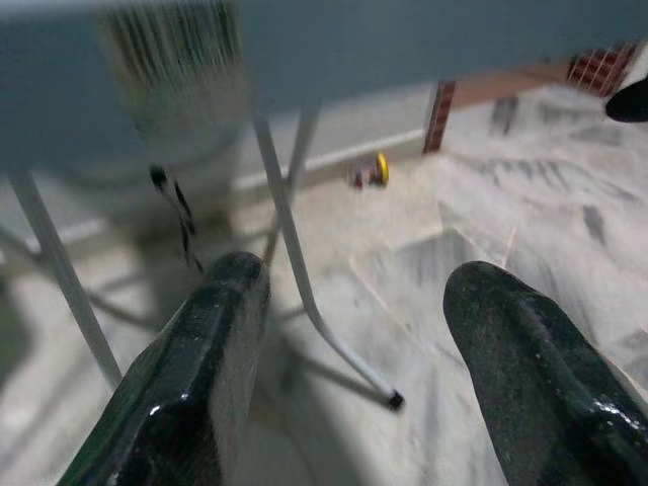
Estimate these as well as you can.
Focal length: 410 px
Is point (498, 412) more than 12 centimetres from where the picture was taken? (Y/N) N.
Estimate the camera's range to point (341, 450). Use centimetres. ~75.4 centimetres.
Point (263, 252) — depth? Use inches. ~40.4 inches.
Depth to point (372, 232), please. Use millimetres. ~1097 millimetres.
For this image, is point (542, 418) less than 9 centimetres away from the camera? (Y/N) Y.
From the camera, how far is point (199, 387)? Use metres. ~0.058 metres.
